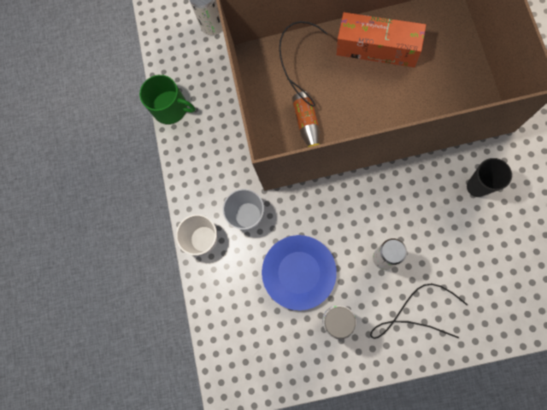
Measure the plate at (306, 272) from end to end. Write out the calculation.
True span ≈ 16.6 cm
Edges: (261, 272), (336, 272)
Apparent span = 336 − 261 = 75 px
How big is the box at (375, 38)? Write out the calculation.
True span ≈ 19.0 cm
Edges: (339, 33), (421, 46)
Apparent span = √((421 − 339)² + (46 − 33)²) = 83 px
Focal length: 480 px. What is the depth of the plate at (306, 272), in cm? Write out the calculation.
Depth = focal length × true span ÷ apparent span = 480 × 16.6 ÷ 75 = 106.2 cm
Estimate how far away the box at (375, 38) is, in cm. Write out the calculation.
Depth = focal length × true span ÷ apparent span = 480 × 19.0 ÷ 83 = 109.9 cm
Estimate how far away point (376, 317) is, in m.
1.046
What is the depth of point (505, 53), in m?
1.055
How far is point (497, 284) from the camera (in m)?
1.037
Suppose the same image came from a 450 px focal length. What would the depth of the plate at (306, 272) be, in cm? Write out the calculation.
Depth = focal length × true span ÷ apparent span = 450 × 16.6 ÷ 75 = 99.6 cm
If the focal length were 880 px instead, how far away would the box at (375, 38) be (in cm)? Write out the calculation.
Depth = focal length × true span ÷ apparent span = 880 × 19.0 ÷ 83 = 201.4 cm
